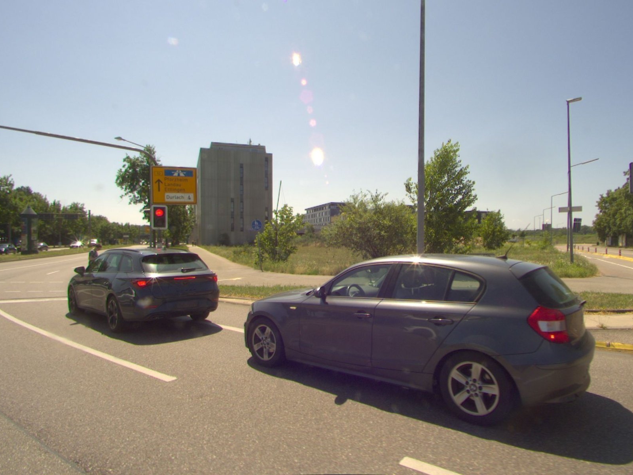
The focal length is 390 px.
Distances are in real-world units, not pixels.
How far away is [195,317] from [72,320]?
2588 mm

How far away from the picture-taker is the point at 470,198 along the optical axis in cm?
1758

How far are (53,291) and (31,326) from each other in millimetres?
7464

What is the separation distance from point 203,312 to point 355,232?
12352 millimetres

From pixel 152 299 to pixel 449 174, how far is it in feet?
49.0

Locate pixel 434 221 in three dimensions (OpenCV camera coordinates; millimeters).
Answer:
(5569, -731, 18028)

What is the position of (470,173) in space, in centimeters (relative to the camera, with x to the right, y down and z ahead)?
(738, -291, 1816)

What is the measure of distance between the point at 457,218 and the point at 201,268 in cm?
1378

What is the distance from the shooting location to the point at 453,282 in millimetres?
3628

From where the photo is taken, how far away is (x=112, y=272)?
7.35m

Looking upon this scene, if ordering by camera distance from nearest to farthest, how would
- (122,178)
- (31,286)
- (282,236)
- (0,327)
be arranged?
(0,327) < (31,286) < (282,236) < (122,178)

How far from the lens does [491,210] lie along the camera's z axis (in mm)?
47239

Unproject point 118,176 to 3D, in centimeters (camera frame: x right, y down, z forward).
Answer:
(-1842, -543, 3760)

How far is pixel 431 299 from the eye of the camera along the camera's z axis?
14.2ft

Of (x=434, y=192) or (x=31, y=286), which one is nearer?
(x=31, y=286)

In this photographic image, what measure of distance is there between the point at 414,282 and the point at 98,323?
21.7 ft

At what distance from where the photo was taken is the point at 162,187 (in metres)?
16.4

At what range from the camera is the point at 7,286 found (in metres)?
15.3

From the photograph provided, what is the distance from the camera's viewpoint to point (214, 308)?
290 inches

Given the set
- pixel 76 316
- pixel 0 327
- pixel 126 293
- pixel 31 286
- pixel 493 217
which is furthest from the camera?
pixel 493 217

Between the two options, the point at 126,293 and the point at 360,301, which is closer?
the point at 360,301

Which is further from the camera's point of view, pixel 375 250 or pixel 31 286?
pixel 375 250

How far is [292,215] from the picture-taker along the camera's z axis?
76.5 feet
